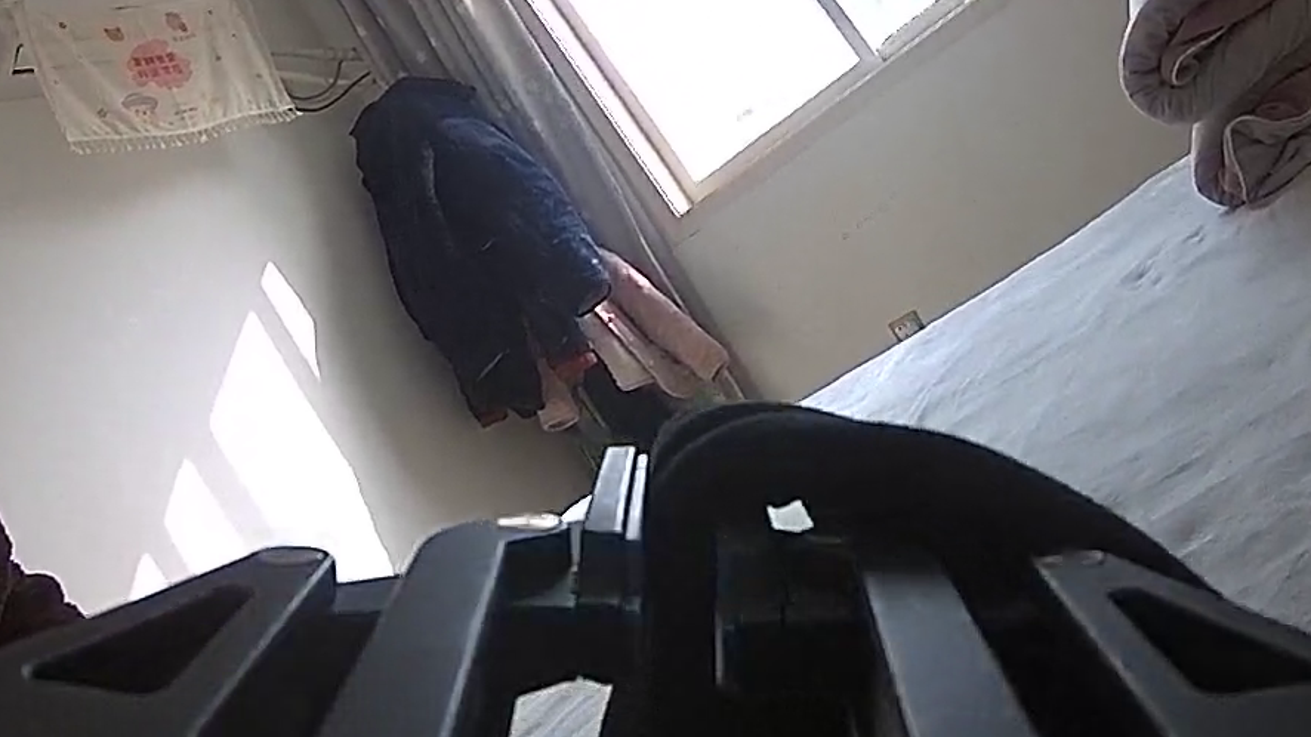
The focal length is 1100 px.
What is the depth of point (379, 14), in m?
3.25
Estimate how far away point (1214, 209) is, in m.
1.16
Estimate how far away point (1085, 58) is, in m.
2.60
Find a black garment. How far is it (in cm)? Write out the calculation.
Pixel: (494, 259)
Opposite edges: (397, 292), (561, 185)
Size in the image = √((561 − 397)² + (292 − 185)²) = 196 px
Actual size ≈ 55.8 cm
Distance = focal length × actual size ÷ size in the image = 1100 × 55.8 ÷ 196 = 313.2 cm
